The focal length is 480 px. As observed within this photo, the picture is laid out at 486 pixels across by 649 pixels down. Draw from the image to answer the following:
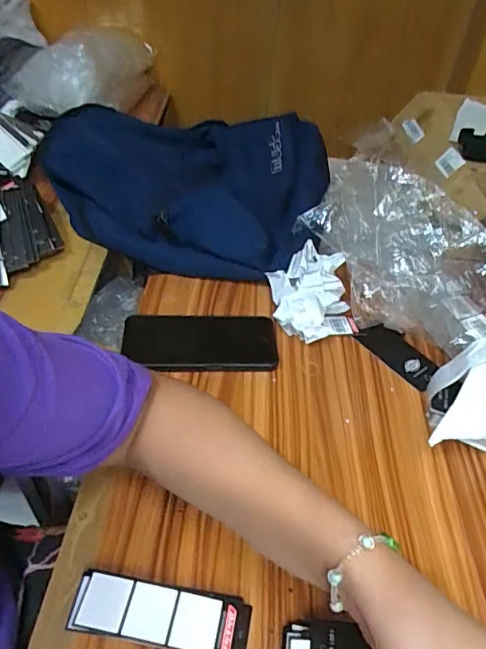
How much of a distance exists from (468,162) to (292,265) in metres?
0.271

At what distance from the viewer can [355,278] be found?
536 millimetres

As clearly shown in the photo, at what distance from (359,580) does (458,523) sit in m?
0.246

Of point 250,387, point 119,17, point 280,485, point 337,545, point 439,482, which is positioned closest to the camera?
point 337,545

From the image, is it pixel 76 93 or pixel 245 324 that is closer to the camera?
pixel 245 324

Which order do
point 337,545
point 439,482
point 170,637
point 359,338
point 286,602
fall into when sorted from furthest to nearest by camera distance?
1. point 359,338
2. point 439,482
3. point 286,602
4. point 170,637
5. point 337,545

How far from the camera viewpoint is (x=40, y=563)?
0.456m

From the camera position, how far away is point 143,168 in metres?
0.713

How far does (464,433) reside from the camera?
431 mm

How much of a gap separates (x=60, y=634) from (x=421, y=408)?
1.271ft

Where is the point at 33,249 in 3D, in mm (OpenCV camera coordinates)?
(-263, -94, 608)

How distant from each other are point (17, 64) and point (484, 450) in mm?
980

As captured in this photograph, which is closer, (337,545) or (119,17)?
(337,545)

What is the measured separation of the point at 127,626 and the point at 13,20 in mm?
1045

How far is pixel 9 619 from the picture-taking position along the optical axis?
15.41 inches

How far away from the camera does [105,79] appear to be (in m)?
0.914

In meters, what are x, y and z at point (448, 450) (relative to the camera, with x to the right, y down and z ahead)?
(0.204, 0.125, 0.481)

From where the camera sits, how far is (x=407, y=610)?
22.7 cm

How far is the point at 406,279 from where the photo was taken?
0.551 meters

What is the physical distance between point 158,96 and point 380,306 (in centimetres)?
67.3

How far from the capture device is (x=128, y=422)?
33.6cm

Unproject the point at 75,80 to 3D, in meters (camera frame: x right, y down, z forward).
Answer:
(-0.297, -0.432, 0.858)
